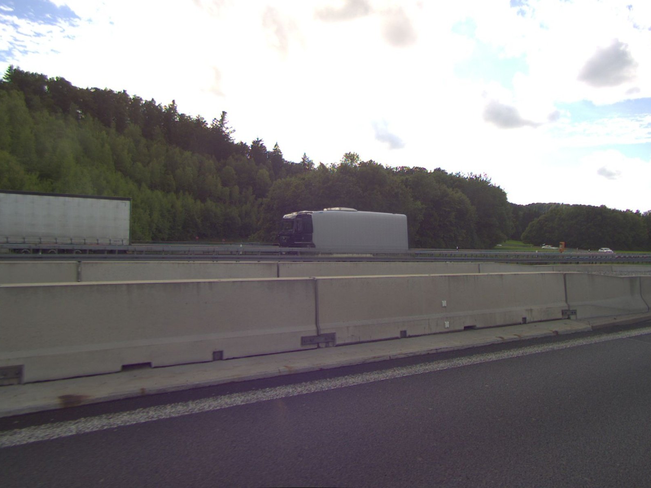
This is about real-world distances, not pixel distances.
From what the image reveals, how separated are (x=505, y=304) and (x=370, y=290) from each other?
314cm

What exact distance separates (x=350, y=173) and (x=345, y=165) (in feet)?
4.16

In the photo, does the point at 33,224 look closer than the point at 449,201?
Yes

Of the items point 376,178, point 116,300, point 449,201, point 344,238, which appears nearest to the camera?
point 116,300

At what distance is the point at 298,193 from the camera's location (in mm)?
54005

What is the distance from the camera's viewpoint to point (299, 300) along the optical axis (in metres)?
5.42

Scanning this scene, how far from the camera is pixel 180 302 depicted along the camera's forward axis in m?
4.59

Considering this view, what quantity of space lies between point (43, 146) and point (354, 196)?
43700 millimetres

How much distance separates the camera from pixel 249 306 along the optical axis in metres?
5.04

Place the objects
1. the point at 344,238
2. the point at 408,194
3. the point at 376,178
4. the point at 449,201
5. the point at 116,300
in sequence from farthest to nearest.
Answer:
1. the point at 449,201
2. the point at 408,194
3. the point at 376,178
4. the point at 344,238
5. the point at 116,300

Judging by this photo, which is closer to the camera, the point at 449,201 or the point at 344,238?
the point at 344,238

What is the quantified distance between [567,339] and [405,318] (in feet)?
9.30

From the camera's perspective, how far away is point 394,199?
5779 centimetres

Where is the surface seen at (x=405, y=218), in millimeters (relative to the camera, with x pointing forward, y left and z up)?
(34732, -6784, 2107)

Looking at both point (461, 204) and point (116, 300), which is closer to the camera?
point (116, 300)

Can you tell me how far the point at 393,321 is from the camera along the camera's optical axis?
6.19 m

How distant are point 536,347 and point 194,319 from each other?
16.6 feet

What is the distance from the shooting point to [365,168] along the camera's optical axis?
54.0 m

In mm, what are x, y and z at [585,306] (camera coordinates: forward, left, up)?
(8993, -5658, -1296)

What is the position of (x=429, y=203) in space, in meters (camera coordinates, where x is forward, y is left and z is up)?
(69.75, -17.87, 6.73)

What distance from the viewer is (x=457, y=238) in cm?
7238

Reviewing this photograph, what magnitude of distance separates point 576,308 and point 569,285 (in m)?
0.49

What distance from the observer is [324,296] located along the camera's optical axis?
564cm
